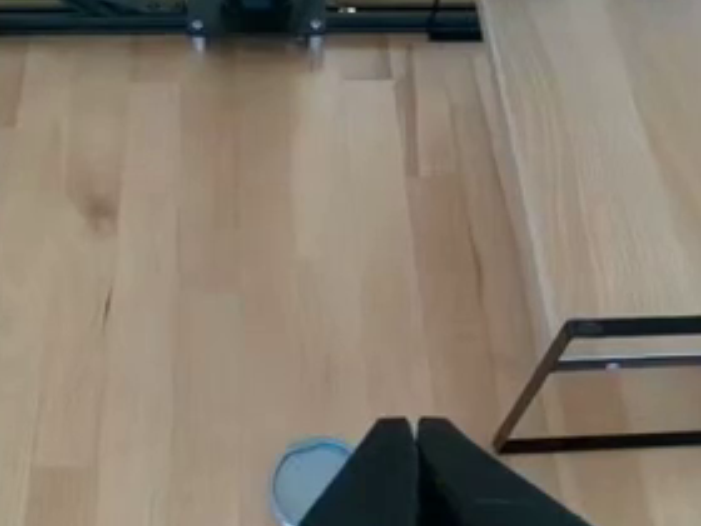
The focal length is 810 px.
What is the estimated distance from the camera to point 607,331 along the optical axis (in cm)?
42.3

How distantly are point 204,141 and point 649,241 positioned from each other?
0.38 m

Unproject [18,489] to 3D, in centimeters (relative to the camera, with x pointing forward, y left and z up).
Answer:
(53.0, 22.6, -15.4)

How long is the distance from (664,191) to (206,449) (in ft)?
1.14

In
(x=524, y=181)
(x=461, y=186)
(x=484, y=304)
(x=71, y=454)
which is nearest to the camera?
(x=524, y=181)

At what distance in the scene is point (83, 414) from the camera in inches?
22.10

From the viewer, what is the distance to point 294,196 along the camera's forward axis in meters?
0.68

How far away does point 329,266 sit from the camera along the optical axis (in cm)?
64.2

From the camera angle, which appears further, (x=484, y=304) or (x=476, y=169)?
(x=476, y=169)

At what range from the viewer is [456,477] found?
0.08 m

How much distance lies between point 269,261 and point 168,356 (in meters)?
0.11

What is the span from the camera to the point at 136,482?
0.54 m

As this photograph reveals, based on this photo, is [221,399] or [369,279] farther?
[369,279]

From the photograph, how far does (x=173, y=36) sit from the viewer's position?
764 millimetres

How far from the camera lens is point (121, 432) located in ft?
1.83

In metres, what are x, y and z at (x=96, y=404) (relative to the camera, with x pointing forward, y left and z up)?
(0.567, 0.182, -0.102)

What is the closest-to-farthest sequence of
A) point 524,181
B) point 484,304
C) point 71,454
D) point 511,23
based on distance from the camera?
point 524,181, point 71,454, point 511,23, point 484,304

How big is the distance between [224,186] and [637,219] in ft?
1.09

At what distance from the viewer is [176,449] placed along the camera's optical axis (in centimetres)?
55.3

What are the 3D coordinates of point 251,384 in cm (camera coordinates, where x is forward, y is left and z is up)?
(58.4, 7.3, -8.9)

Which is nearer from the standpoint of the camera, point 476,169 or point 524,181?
point 524,181

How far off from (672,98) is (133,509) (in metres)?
0.46

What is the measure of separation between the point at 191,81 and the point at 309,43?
0.12 metres
